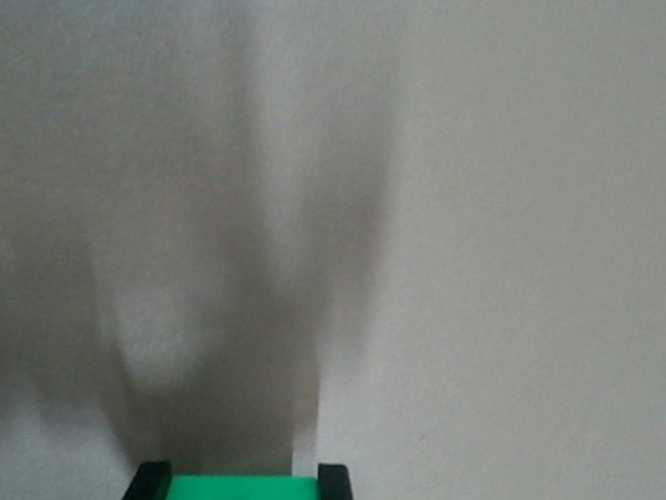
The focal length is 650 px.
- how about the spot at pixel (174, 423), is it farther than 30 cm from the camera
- nope
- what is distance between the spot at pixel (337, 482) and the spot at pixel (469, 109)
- around 9.5 cm
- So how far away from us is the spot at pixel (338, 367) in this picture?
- around 17.1 cm
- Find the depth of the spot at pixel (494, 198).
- around 17.1 cm
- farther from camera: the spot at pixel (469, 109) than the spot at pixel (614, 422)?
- nope
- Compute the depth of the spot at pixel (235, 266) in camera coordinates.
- around 15.8 cm
